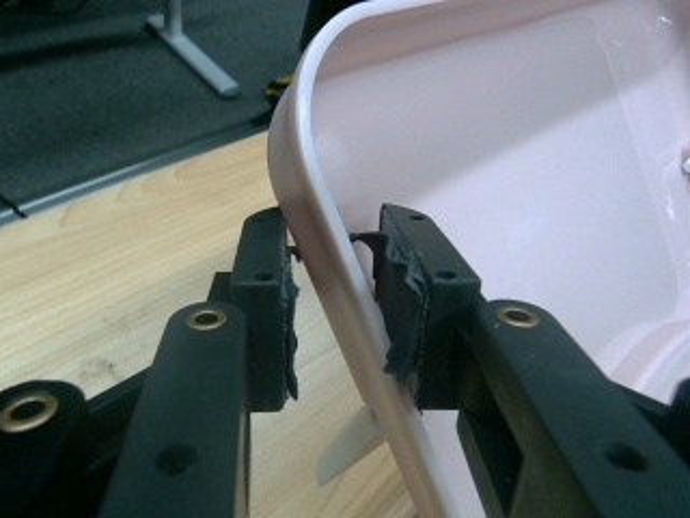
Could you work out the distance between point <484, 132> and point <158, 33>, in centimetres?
Around 176.5 centimetres, point to point.
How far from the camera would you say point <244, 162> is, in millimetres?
Depth: 375 millimetres.
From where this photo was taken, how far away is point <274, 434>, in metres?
That's 0.248 metres.
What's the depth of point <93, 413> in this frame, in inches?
Looks like 2.4 inches.
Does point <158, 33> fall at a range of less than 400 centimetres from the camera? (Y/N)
Y
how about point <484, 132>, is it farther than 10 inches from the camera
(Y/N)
N
